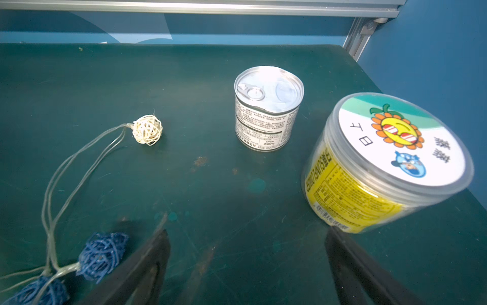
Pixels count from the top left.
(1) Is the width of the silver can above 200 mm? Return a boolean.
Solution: false
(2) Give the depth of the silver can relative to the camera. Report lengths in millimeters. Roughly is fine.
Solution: 191 mm
